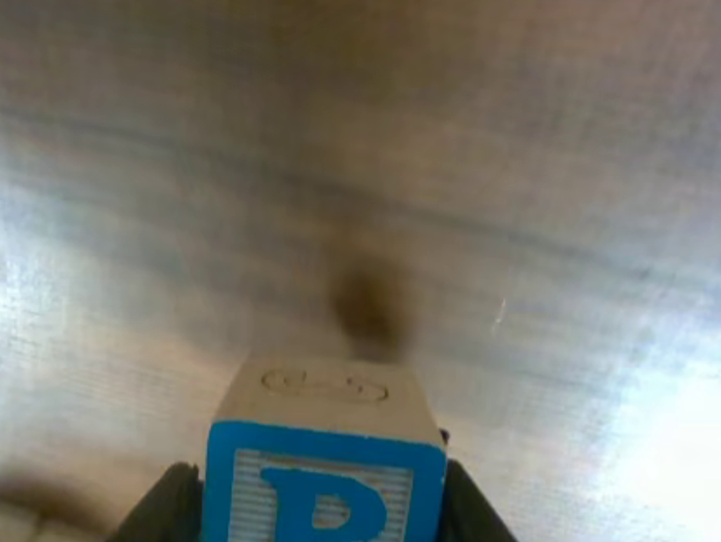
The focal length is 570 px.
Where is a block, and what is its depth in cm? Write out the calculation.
Location: (326, 462)
Endpoints: (206, 477), (442, 494)
Size in pixels = √((442 - 206)² + (494 - 477)²) = 237 px
Real size ≈ 3.0 cm
Depth = focal length × real size / size in pixels = 570 × 3.0 / 237 = 7.2 cm
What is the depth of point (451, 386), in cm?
10.7
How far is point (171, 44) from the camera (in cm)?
9.0
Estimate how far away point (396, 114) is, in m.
0.086
